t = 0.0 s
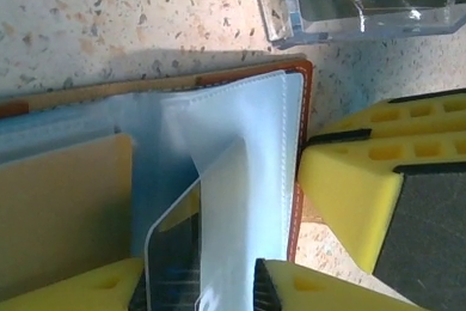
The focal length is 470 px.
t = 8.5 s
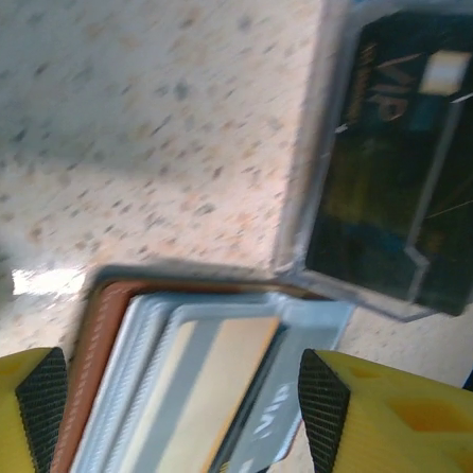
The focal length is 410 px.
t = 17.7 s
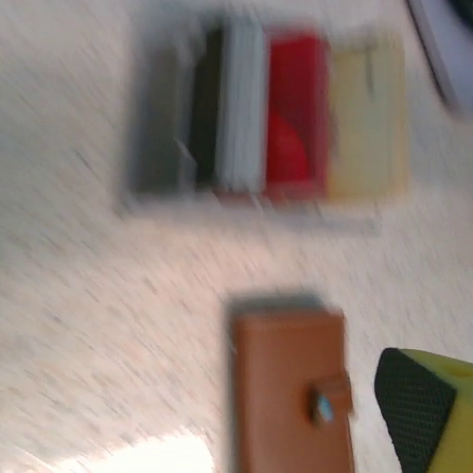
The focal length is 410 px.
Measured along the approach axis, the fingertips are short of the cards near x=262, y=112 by 4.9 in.
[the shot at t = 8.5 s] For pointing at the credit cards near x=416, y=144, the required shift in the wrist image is up.
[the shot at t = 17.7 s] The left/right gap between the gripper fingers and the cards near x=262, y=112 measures 1.4 in to the right.
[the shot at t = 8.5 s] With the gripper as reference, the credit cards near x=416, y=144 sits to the right.
